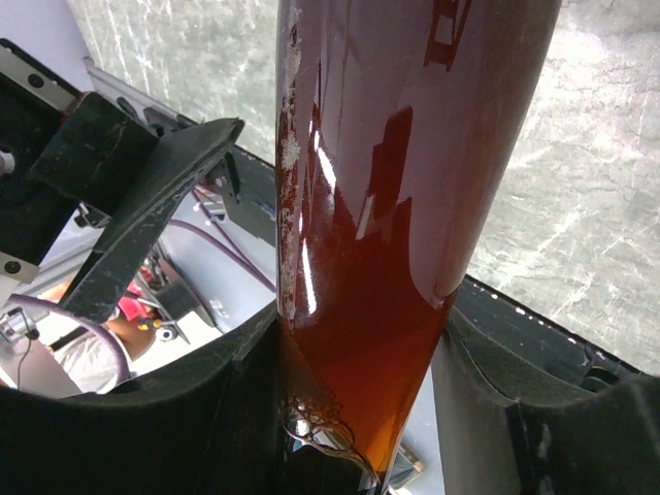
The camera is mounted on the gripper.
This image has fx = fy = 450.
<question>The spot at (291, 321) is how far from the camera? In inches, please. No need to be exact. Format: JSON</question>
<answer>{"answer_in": 4}</answer>
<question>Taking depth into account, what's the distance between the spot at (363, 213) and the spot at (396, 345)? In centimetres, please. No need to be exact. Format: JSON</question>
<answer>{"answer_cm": 3}</answer>
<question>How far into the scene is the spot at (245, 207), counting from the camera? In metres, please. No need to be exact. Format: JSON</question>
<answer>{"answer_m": 0.56}</answer>
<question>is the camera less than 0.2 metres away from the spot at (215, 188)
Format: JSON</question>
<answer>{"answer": false}</answer>
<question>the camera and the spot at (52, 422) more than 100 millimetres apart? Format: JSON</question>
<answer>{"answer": false}</answer>
